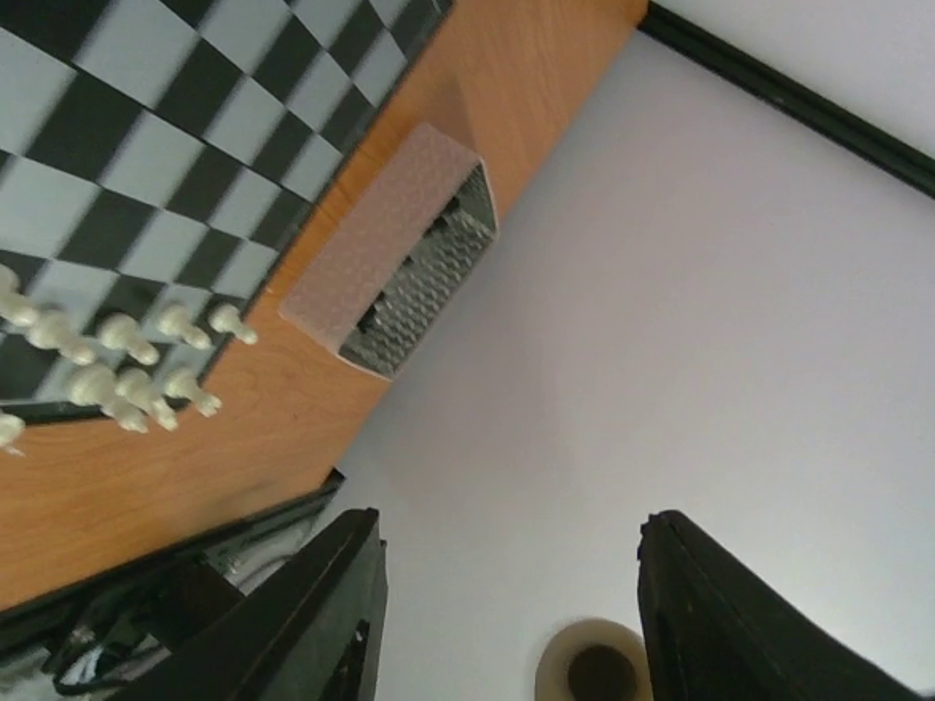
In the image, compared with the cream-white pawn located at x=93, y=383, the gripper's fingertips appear lower.
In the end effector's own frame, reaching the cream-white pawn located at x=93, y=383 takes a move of 180 millimetres to the left, 64 millimetres down and 156 millimetres forward.
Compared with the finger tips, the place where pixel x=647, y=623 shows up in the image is lower.
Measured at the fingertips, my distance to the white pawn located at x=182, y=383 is 288 millimetres.
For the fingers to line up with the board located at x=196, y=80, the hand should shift 118 millimetres to the left.
